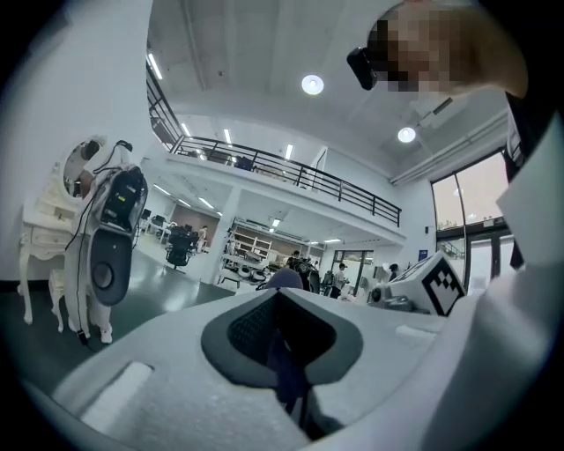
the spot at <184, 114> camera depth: 363 cm
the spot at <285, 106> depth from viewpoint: 363 cm
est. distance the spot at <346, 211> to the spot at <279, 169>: 217 cm
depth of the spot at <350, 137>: 404 cm
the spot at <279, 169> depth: 357 cm
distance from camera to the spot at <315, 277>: 218 cm
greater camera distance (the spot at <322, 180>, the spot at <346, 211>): the spot at <322, 180>
